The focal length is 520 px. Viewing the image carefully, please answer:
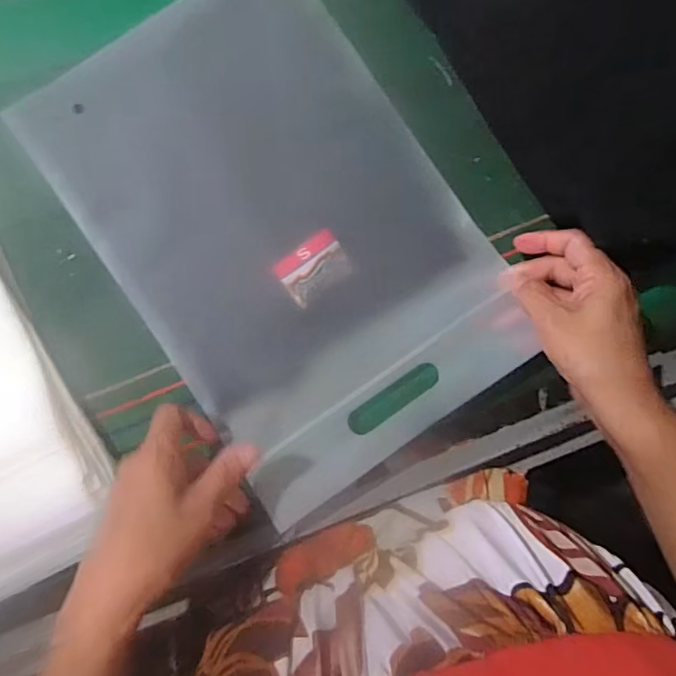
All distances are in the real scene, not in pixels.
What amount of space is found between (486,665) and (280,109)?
0.348 meters

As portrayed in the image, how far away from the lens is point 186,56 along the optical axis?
36.7 cm

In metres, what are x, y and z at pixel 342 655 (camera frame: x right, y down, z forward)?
(0.002, 0.163, 0.274)

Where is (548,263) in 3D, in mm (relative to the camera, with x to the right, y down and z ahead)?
(149, -53, 373)

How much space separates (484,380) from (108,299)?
0.293m

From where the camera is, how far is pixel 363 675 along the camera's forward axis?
25.8 cm

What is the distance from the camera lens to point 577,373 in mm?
330

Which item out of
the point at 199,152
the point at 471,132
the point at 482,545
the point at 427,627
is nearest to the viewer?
the point at 427,627

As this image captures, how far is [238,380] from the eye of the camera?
1.241ft

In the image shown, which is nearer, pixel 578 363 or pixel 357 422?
pixel 578 363

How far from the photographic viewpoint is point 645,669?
0.689 ft

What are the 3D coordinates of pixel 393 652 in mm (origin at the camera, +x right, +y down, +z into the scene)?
(27, 153, 259)

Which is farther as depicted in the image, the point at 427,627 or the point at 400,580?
the point at 400,580

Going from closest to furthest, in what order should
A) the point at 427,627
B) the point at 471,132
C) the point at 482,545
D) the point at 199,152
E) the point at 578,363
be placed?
the point at 427,627 → the point at 482,545 → the point at 578,363 → the point at 199,152 → the point at 471,132

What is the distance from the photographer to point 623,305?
0.327m

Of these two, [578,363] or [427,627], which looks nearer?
[427,627]

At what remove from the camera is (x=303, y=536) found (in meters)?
0.383

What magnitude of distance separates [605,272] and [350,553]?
25.3 centimetres

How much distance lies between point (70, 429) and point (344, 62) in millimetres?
327

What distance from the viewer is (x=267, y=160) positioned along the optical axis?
0.367 metres

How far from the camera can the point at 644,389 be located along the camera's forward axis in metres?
0.320

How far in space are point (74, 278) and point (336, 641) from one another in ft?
0.995

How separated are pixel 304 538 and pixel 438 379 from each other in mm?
153
